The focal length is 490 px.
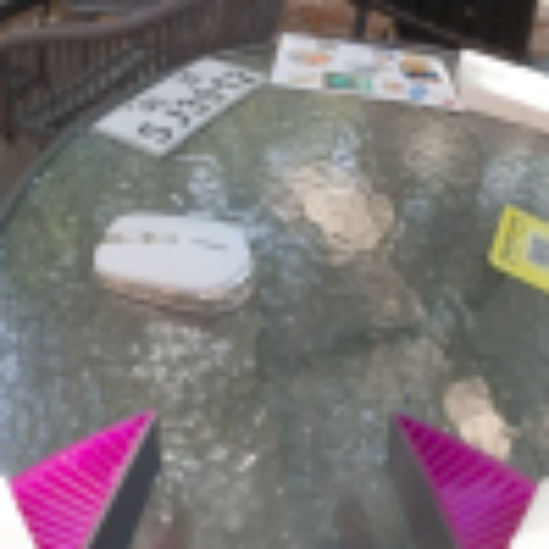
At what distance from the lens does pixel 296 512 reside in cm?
20.5

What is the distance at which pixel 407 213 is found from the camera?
351mm

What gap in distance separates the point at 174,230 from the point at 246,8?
1.926ft

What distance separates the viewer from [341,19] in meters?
2.127

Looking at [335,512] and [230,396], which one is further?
[230,396]

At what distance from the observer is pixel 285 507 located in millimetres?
207

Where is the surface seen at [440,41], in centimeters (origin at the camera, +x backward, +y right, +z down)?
(-97.9, 38.6, -53.1)

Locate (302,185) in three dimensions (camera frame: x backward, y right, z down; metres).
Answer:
(-0.364, 0.021, -0.067)

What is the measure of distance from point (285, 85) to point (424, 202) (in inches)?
8.08

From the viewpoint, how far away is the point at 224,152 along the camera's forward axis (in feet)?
1.272

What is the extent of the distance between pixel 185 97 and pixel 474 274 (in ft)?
1.008

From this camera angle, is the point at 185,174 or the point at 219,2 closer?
the point at 185,174

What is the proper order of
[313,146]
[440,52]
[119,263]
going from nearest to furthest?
[119,263] < [313,146] < [440,52]

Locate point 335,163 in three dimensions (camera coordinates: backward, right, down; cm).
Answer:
(-38.6, 5.0, -9.0)

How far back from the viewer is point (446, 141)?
42.4 centimetres

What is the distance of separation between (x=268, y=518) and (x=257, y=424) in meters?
0.050

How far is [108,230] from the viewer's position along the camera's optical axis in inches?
12.61

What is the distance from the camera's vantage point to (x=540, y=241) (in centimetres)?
34.1

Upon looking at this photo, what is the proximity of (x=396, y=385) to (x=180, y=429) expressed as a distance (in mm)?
117

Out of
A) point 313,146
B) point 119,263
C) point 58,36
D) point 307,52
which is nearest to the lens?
point 119,263

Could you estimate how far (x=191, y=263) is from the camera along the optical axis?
0.903ft

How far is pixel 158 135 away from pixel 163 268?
169 millimetres

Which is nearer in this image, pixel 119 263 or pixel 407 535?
pixel 407 535
